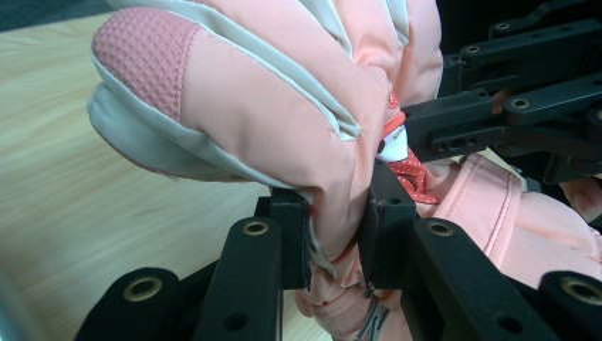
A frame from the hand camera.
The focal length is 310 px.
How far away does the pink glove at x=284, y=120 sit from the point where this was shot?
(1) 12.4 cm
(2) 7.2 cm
(2) 7.2 cm
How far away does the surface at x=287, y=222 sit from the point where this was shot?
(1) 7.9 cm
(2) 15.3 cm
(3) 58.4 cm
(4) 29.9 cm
(1) 7.9 cm
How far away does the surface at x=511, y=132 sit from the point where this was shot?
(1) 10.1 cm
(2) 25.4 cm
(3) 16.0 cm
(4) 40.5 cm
(1) 10.1 cm
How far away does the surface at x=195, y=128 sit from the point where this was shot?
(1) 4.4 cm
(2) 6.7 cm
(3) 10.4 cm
(2) 6.7 cm
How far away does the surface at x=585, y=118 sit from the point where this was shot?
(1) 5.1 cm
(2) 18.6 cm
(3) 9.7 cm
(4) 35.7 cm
(3) 9.7 cm
